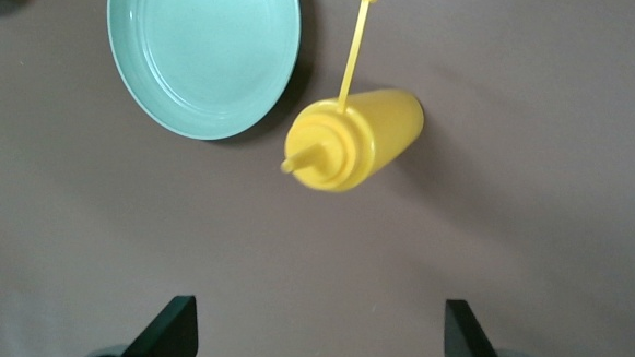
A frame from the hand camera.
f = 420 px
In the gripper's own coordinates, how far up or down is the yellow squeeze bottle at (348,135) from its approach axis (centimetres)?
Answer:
up: 6.4cm
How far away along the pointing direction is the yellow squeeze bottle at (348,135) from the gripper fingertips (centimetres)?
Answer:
4.3cm
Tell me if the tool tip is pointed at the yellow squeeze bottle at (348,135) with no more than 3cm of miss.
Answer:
no
